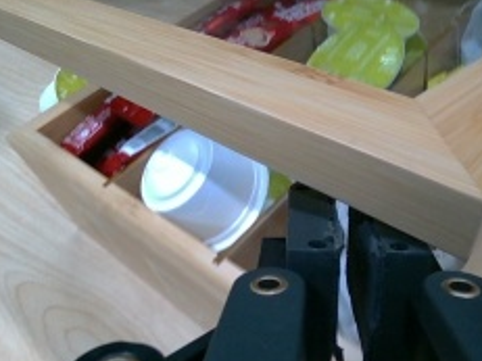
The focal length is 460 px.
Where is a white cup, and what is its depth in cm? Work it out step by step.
Location: (203, 184)
Edge pixels: (153, 152), (255, 218)
Span in the image = sqrt((255 - 153)**2 + (218 - 152)**2) = 121 px
Actual span ~ 4.8 cm
Distance = focal length * actual span / span in the image = 460 * 4.8 / 121 = 18.2 cm
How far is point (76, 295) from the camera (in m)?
0.247
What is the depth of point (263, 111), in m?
0.091
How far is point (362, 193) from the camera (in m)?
0.083
